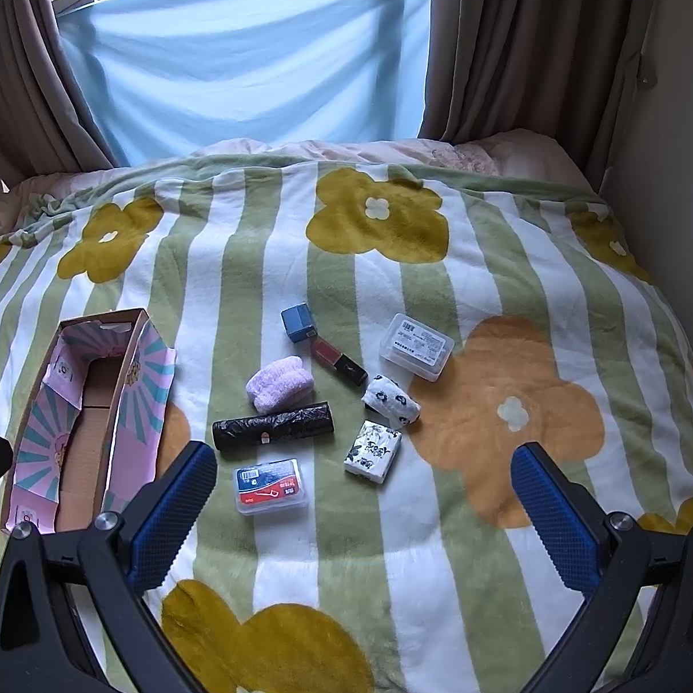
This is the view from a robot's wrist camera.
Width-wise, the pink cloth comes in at 77 millimetres.
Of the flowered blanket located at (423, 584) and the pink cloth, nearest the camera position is the flowered blanket.
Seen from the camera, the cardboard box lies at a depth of 374 millimetres.
